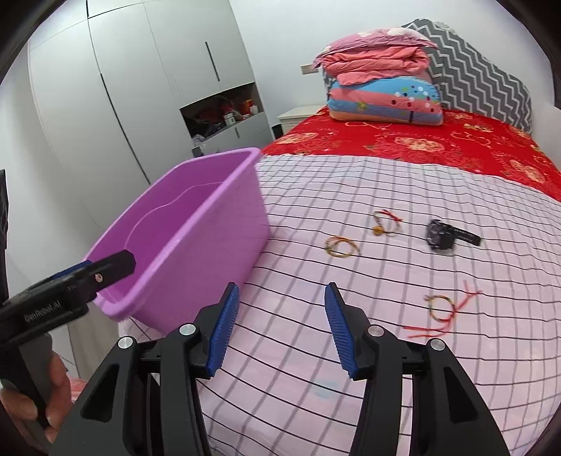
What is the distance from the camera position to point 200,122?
5.961ft

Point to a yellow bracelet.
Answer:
(342, 246)

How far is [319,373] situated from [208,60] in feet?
7.40

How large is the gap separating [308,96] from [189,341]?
90.80 inches

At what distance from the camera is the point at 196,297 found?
0.27 metres

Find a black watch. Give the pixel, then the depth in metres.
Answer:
(451, 237), 0.304 metres

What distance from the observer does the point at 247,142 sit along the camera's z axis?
2.10 m

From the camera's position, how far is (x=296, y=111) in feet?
5.83

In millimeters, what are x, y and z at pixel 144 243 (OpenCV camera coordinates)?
(-294, 11, 397)

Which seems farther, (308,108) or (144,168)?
(308,108)

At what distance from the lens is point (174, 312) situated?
238 mm

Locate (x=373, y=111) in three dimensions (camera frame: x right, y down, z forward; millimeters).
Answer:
(469, -652, 888)

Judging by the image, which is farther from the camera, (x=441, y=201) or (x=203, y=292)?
(x=441, y=201)

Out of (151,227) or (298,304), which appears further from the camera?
(151,227)

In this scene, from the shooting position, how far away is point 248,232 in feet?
1.24

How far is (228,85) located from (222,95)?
1.707 feet

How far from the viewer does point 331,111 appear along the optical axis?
3.370ft

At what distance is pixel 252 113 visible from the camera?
213.0 cm

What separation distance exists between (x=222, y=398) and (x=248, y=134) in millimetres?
2297
